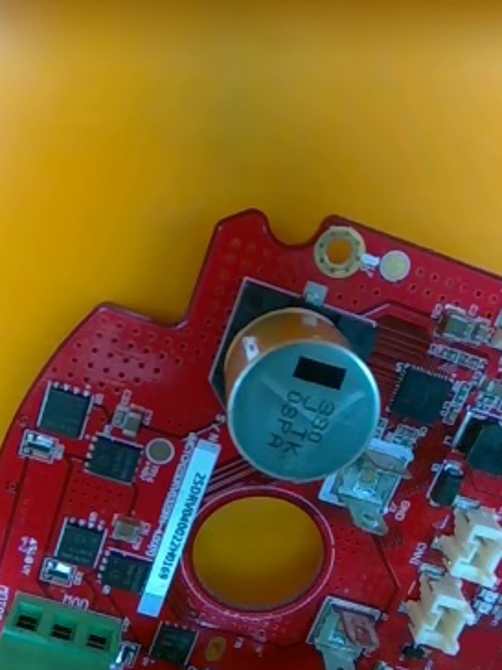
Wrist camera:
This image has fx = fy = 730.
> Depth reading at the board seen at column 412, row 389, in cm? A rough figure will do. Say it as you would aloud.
Ten centimetres
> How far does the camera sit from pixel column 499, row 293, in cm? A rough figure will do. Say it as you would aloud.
Ten centimetres
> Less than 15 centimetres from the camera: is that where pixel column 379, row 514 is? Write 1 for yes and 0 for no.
1
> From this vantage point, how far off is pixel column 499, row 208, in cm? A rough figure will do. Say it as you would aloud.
Ten centimetres
